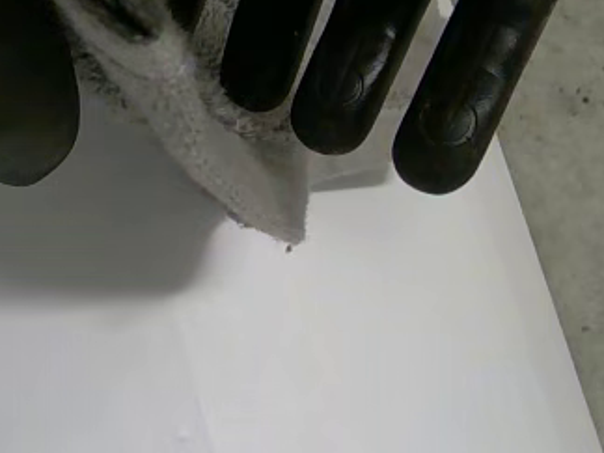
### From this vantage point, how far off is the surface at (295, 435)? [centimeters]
about 21.6 centimeters

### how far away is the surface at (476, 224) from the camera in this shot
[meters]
about 0.508 meters

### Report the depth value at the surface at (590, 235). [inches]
about 25.7 inches

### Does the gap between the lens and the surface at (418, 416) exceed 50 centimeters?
nope

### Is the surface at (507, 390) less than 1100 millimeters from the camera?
yep

